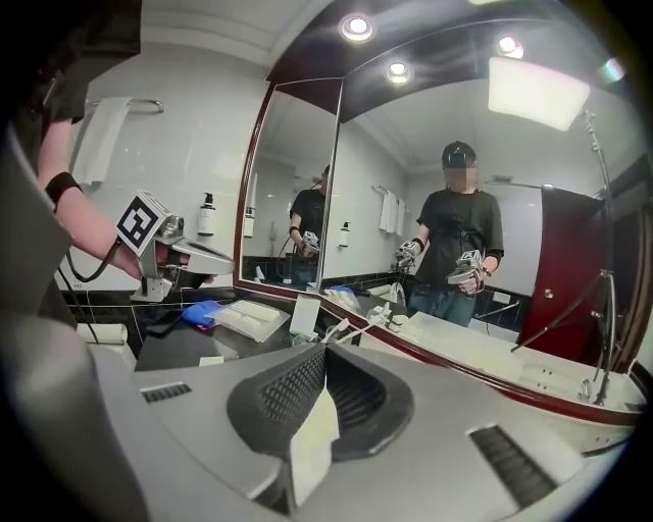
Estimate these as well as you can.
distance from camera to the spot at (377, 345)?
15.0 inches.
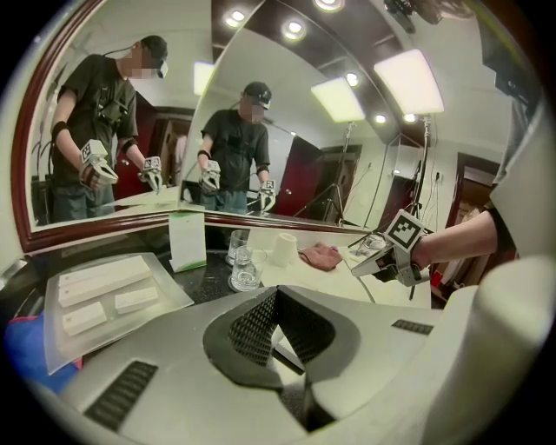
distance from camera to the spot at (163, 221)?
11.2 inches.
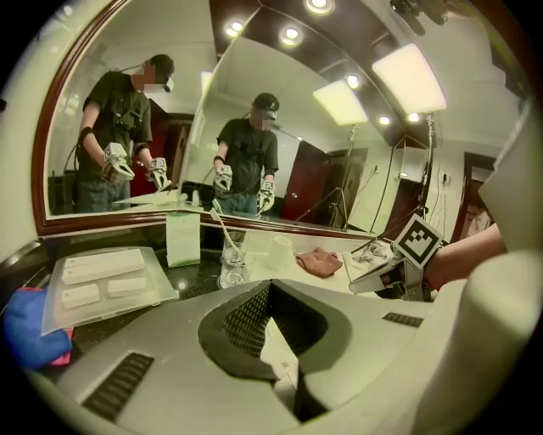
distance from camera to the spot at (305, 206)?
83.4 inches.
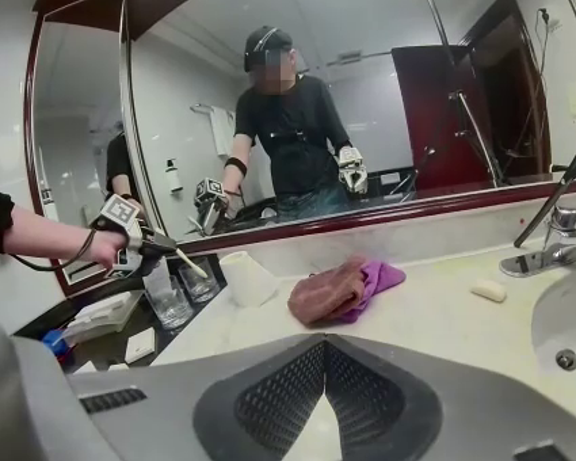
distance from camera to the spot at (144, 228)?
16.8 inches.
